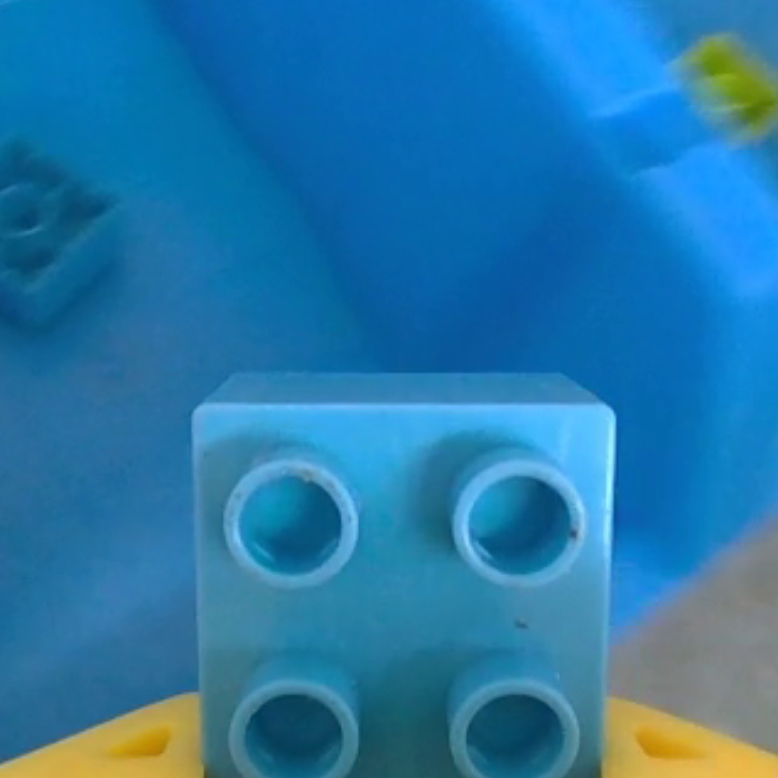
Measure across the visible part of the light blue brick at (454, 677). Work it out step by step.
Actual span ≈ 3.0 cm
Edge pixels: (202, 677), (604, 677)
Span in pixels = 604 − 202 = 402 px
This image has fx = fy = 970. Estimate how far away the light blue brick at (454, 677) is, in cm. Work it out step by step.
Distance from the camera = focal length × actual span ÷ span in pixels = 970 × 3.0 ÷ 402 = 7.2 cm
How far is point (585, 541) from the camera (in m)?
0.072
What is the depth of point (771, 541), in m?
0.263
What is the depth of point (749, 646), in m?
0.249
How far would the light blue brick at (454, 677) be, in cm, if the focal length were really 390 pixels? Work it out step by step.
Distance from the camera = focal length × actual span ÷ span in pixels = 390 × 3.0 ÷ 402 = 2.9 cm
